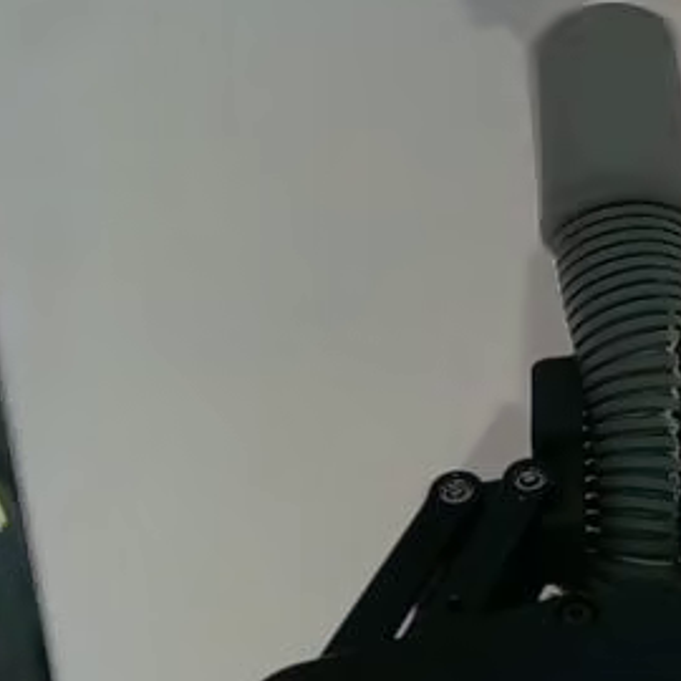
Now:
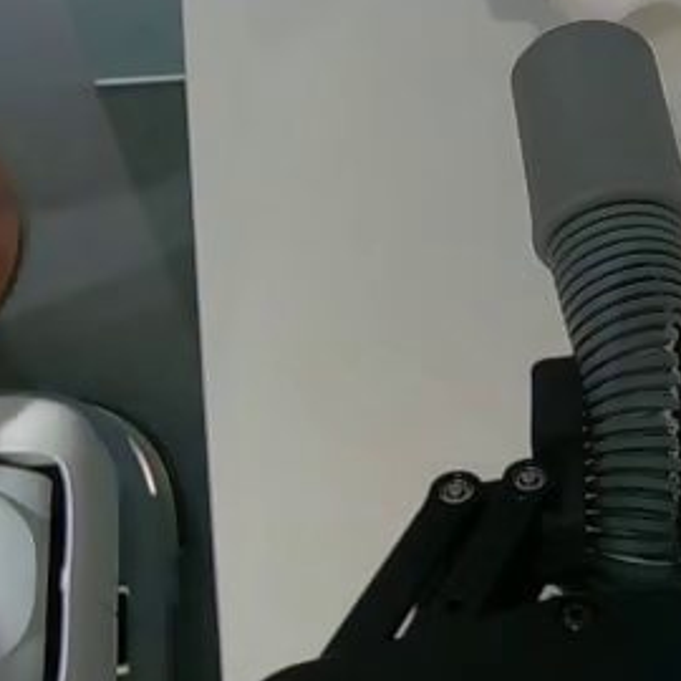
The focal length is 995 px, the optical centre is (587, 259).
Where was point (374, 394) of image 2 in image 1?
[226, 413]
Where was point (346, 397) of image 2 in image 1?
[195, 420]
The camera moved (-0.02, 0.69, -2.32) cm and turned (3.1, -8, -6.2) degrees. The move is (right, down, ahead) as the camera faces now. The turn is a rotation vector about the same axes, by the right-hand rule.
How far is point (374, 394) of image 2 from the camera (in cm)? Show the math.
Match in image 1: (226, 413)
Lens distortion: small
Without the rotation = (226, 413) rotated by (-3.1, 8, 6.2) degrees = (357, 430)
Disparity in y = 430 - 394 = 36 px
Pixels from centre = 430 - 259 = 171 px
Depth = (focal length × move down - pixels from centre × move ahead) / disparity = (995 × 0.69 - 171 × (-2.32)) / 36 = (686.55 - (-396.72)) / 36 = 1083.27 / 36 = 30.1 cm
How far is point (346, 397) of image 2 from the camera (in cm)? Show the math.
Match in image 1: (195, 420)
Lens distortion: small
Without the rotation = (195, 420) rotated by (-3.1, 8, 6.2) degrees = (328, 433)
Disparity in y = 433 - 397 = 36 px
Pixels from centre = 433 - 259 = 174 px
Depth = (focal length × move down - pixels from centre × move ahead) / disparity = (995 × 0.69 - 174 × (-2.32)) / 36 = (686.55 - (-403.68)) / 36 = 1090.23 / 36 = 30.3 cm
